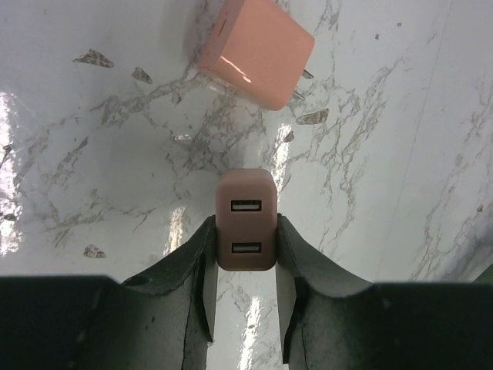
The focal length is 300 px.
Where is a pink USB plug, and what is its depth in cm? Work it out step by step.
Location: (245, 192)
Edges: (216, 219), (276, 219)
Apparent span = 276 - 216 = 60 px
Actual span ≈ 2.5 cm
Distance = focal length * actual span / apparent span = 300 * 2.5 / 60 = 12.5 cm
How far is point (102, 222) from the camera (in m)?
0.150
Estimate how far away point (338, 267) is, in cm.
8.6
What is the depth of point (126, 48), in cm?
13.4
